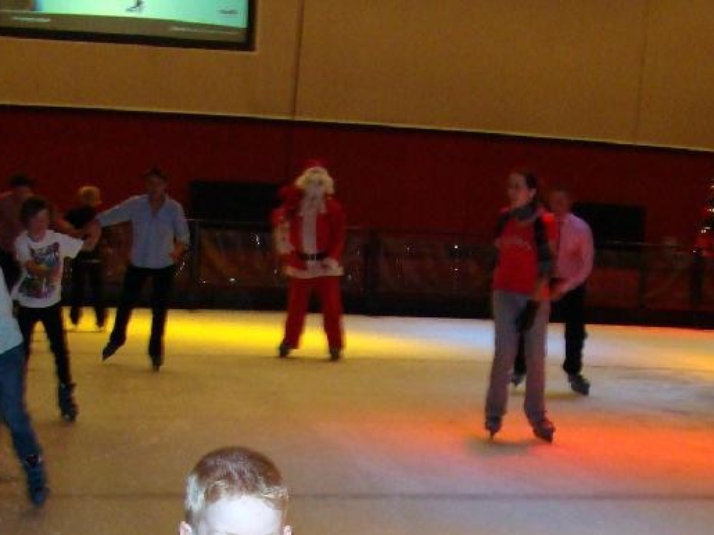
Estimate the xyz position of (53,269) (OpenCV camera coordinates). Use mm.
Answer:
(-1744, 12, 6809)

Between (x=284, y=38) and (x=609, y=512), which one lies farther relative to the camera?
(x=284, y=38)

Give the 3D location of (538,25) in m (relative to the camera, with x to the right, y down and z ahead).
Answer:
(3.20, -4.27, 20.96)

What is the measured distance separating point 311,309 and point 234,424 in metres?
8.99

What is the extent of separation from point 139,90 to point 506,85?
6.40m

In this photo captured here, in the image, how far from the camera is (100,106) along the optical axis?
19707mm

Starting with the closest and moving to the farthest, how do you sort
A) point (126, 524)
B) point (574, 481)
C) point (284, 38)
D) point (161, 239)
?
point (126, 524)
point (574, 481)
point (161, 239)
point (284, 38)

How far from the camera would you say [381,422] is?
7986 millimetres

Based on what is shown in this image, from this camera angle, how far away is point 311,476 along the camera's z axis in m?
6.28

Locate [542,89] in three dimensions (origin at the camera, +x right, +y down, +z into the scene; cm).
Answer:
(331, -317, 2115)

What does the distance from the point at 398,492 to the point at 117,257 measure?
10318 mm

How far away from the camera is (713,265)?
17487 mm

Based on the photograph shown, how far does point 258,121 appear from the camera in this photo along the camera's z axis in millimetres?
20271

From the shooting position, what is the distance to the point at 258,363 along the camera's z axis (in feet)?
34.6

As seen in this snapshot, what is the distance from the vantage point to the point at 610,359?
40.4 ft

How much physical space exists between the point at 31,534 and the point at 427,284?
1190 centimetres

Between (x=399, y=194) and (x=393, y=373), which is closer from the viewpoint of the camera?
(x=393, y=373)

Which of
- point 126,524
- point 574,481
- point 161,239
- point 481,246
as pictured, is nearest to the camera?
point 126,524

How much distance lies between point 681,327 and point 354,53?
7.23 metres

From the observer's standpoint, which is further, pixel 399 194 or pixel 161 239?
pixel 399 194

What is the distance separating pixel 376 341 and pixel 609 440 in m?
5.51

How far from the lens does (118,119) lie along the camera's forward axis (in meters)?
19.9

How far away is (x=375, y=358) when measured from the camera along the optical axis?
37.5 feet
